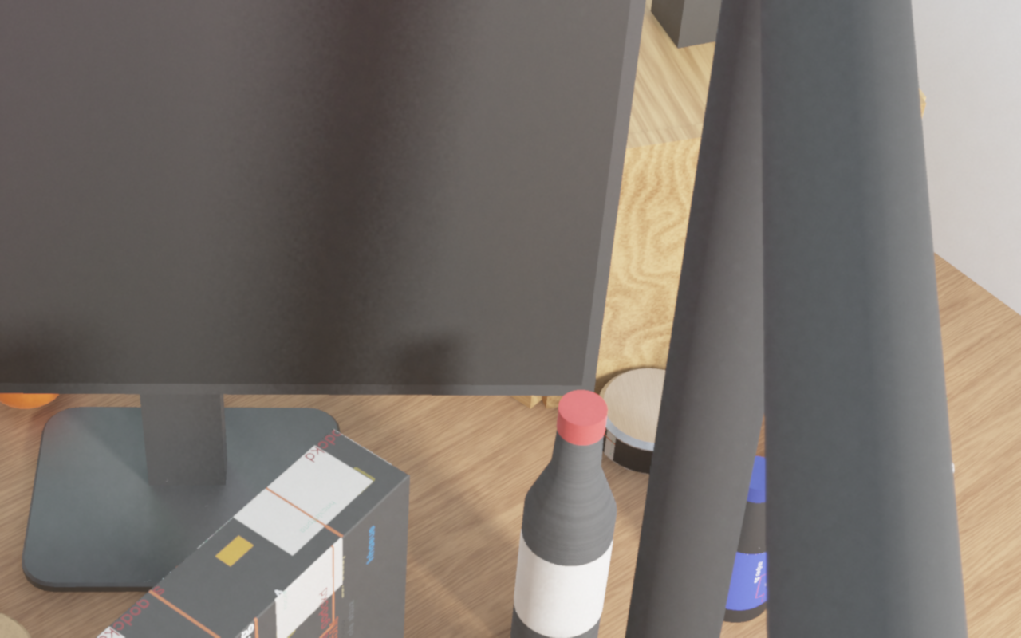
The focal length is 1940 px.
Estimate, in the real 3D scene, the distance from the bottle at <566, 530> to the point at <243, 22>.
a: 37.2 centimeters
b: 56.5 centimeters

a: 37.2 centimeters

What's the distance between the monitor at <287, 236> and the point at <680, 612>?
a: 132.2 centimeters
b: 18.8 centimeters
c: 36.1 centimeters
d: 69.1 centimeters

c: 36.1 centimeters

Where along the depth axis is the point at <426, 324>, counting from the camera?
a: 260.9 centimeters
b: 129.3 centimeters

b: 129.3 centimeters

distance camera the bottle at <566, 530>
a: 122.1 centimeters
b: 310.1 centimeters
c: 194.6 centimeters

a: 122.1 centimeters

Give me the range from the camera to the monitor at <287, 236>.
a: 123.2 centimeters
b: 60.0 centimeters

a: 123.2 centimeters

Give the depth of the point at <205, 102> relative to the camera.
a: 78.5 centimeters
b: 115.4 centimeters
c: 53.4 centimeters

b: 115.4 centimeters

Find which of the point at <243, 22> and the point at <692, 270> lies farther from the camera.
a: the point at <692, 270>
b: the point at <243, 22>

b: the point at <243, 22>

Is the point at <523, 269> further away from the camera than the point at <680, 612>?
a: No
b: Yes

b: Yes

